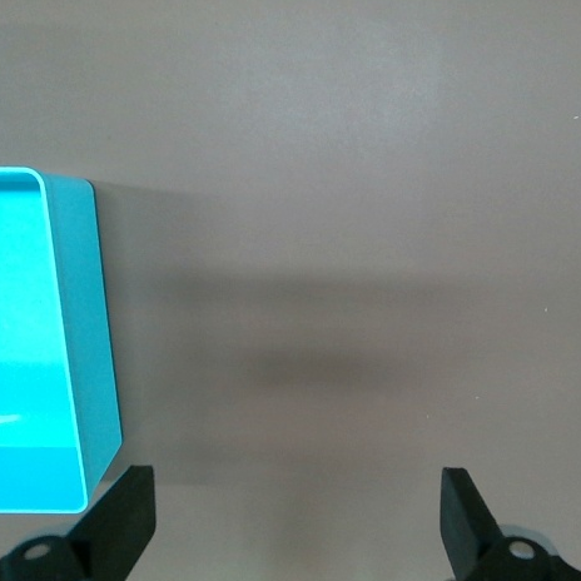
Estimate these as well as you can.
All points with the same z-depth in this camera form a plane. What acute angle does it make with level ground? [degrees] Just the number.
15
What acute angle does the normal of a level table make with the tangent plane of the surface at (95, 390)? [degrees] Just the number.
6
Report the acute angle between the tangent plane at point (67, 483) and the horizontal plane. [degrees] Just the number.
89
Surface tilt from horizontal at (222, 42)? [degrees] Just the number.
0
